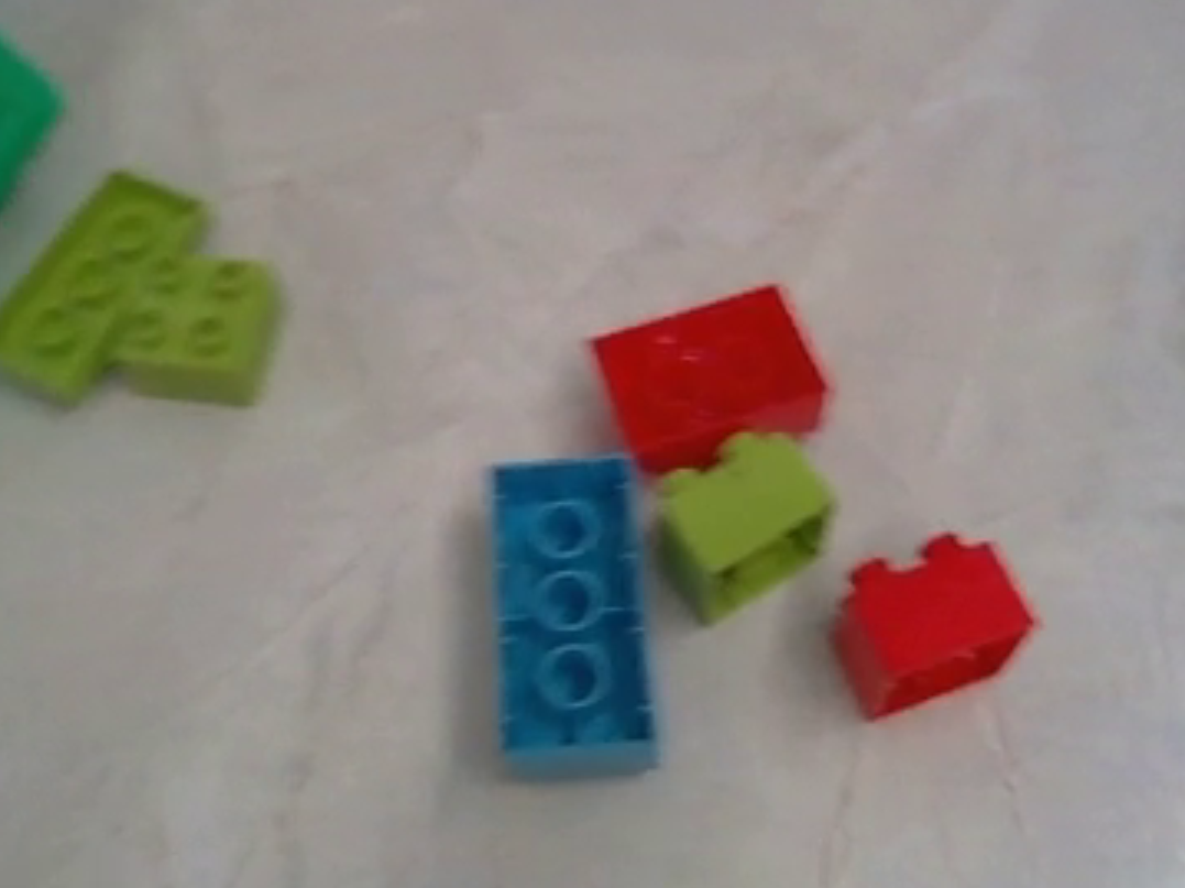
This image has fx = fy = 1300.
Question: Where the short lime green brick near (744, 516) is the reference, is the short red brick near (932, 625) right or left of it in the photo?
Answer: right

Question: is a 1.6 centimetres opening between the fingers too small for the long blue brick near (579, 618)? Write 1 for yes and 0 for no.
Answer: 1

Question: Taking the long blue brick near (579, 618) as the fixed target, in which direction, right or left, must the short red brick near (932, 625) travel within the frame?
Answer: left

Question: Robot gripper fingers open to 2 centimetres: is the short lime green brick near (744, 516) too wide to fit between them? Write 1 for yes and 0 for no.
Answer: 1

